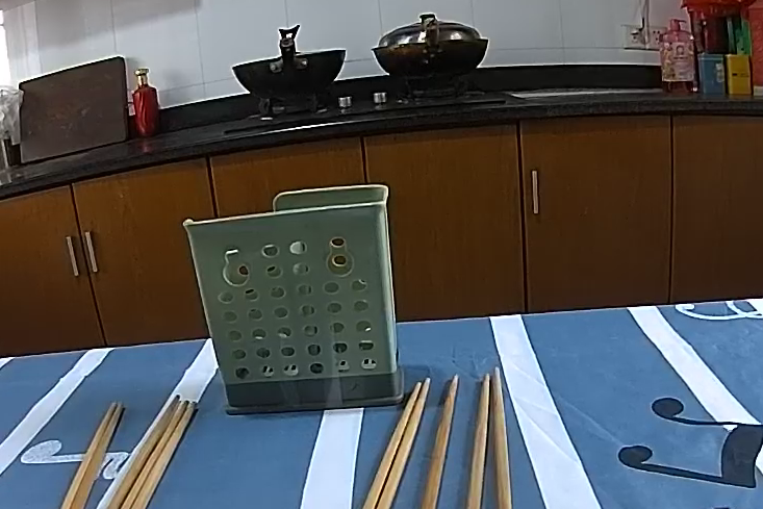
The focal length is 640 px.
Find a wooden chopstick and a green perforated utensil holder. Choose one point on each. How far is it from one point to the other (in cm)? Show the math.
Wooden chopstick: at (449, 403), depth ≈ 44.1 cm
Green perforated utensil holder: at (299, 281), depth ≈ 41.7 cm
Gap in the image plane ≈ 12.9 cm
Depth gap = 44.1 - 41.7 = 2.4 cm
Total distance = sqrt(gap in the image plane^2 + depth gap^2) = sqrt(12.9^2 + 2.4^2) = 13.1 cm
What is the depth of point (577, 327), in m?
0.560
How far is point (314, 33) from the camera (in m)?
1.887
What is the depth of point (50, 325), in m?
1.576
